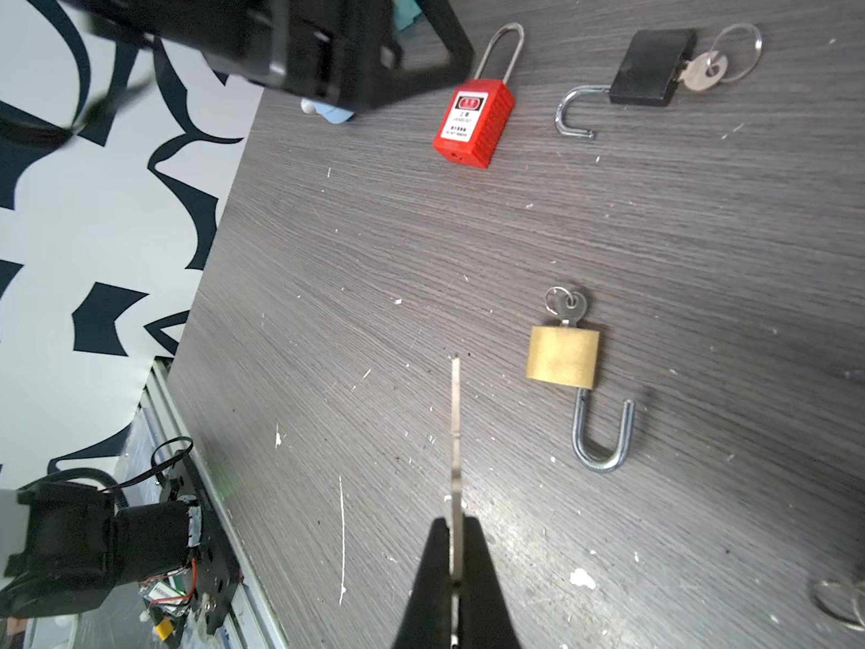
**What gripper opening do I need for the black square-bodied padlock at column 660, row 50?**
30 millimeters.

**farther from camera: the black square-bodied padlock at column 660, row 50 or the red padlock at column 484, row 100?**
The red padlock.

